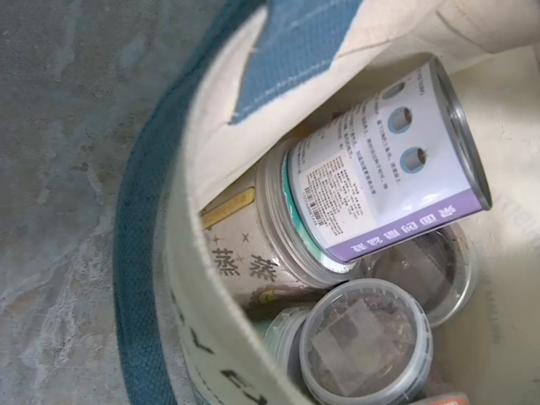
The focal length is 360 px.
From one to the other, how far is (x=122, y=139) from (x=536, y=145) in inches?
11.66

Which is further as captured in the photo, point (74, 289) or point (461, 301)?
point (74, 289)

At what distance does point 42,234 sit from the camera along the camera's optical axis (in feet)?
0.91

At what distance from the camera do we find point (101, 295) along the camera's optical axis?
0.27 m

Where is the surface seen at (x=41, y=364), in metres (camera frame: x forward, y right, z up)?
(0.252, -0.140, -0.097)

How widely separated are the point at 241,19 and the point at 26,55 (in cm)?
28.7

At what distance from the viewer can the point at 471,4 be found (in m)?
0.14

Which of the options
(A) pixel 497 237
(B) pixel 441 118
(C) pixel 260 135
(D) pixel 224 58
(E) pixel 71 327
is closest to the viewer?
(D) pixel 224 58

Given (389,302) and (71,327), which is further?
(71,327)

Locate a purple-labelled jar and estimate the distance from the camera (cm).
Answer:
(384,167), 16.2 cm

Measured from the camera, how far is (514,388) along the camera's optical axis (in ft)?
0.70

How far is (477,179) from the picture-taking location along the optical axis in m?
0.15

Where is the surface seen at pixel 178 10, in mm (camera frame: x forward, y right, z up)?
(360, -75, 155)

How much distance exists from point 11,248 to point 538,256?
0.35 metres

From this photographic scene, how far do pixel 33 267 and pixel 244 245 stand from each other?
15.1cm

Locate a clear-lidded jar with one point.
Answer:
(362, 349)

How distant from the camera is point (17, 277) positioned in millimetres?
266

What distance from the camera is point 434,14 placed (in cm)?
14.2

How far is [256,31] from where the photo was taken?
0.08m
